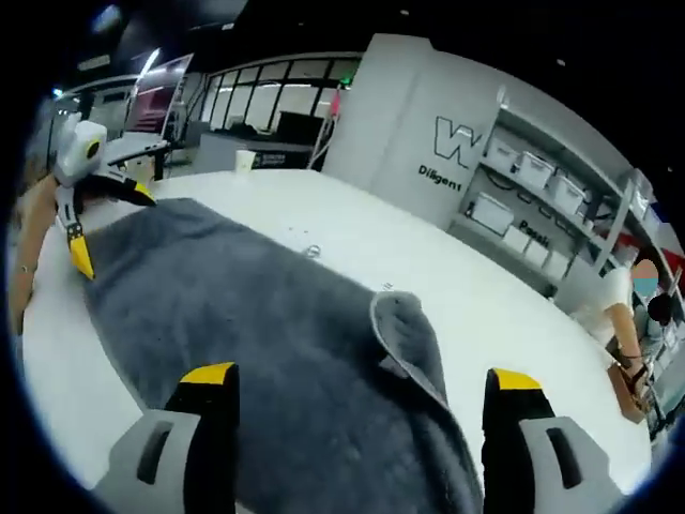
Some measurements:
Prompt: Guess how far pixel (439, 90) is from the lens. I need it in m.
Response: 1.86

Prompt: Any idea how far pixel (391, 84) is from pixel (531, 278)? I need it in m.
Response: 2.74

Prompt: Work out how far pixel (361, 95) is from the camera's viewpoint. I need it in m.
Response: 2.14

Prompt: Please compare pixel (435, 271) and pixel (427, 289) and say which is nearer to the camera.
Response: pixel (427, 289)

